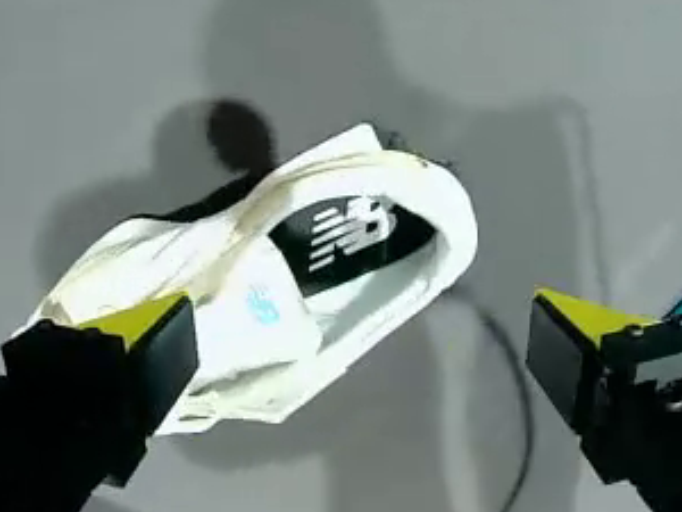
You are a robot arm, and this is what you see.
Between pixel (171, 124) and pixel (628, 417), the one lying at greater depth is pixel (171, 124).
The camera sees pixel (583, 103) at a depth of 304 millimeters.
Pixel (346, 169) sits 211 millimeters from the camera.
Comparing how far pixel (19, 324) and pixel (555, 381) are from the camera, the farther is pixel (19, 324).
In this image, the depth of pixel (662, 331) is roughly 75 millimeters.
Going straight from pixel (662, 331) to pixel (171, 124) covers 268 millimeters.
